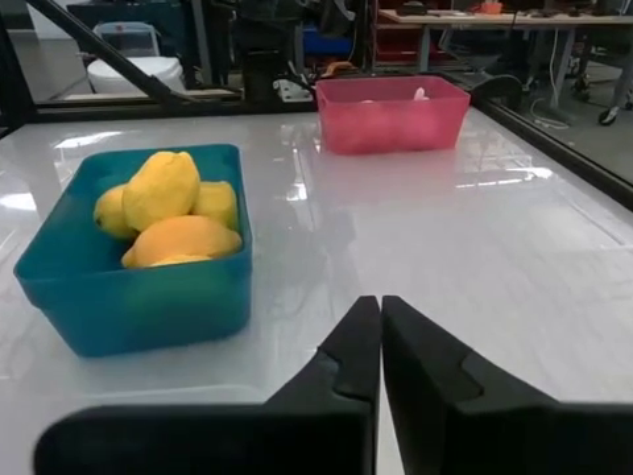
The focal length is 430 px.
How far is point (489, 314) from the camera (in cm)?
29.8
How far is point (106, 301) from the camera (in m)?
0.231
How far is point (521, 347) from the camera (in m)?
0.274
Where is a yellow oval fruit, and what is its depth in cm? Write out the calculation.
Pixel: (183, 235)
Opposite edges: (134, 245), (233, 232)
Apparent span = √((233 - 134)² + (245 - 232)²) = 100 px
Actual span ≈ 6.6 cm
Distance = focal length · actual span / apparent span = 430 · 6.6 / 100 = 28.4 cm
